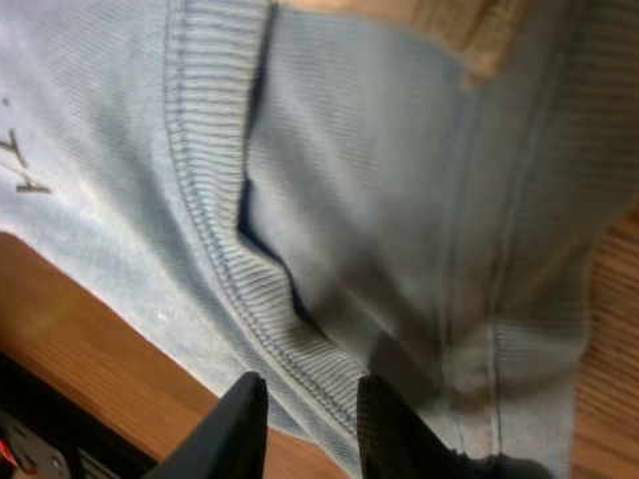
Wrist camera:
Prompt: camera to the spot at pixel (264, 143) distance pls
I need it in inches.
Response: ~2.9in

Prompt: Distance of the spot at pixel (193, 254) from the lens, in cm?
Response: ~9.2cm

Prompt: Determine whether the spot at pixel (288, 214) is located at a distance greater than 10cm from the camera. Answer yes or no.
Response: no

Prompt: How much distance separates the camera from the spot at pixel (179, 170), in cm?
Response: ~8.1cm

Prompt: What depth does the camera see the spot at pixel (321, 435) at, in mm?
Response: ~115mm

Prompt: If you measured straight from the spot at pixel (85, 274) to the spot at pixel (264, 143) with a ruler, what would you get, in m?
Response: ~0.081m

